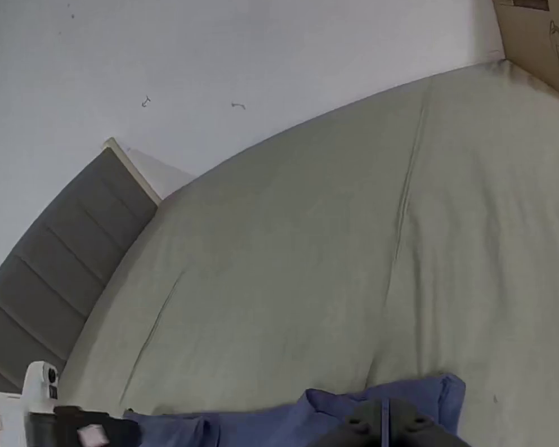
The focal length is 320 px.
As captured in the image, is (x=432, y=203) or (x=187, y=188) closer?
(x=432, y=203)

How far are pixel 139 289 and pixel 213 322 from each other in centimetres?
41.3

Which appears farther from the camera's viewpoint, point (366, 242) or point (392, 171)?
point (392, 171)

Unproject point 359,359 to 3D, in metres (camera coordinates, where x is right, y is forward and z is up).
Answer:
(0.078, 0.302, -0.140)

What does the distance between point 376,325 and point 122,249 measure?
1.148 metres

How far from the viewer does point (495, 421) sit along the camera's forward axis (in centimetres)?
17.7

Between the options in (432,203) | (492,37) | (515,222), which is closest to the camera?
(515,222)

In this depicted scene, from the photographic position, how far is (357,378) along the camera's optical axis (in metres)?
0.286

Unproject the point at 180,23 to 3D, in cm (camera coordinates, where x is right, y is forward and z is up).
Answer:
(-39.5, 99.7, 70.1)

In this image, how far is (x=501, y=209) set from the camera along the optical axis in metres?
0.338

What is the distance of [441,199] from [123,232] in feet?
3.924

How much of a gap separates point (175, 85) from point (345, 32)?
2.097 feet

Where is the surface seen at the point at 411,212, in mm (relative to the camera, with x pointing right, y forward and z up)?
(186, 431, 19)

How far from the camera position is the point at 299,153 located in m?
0.864

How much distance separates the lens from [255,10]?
0.932m

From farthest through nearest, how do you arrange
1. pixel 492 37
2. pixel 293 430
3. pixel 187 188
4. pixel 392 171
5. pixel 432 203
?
pixel 187 188, pixel 492 37, pixel 392 171, pixel 432 203, pixel 293 430

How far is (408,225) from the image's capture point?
0.412 meters

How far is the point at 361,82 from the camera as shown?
1.001 meters

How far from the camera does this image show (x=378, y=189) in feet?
1.713

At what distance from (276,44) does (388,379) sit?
3.445ft

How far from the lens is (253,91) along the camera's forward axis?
1.110m

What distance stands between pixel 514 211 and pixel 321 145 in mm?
568
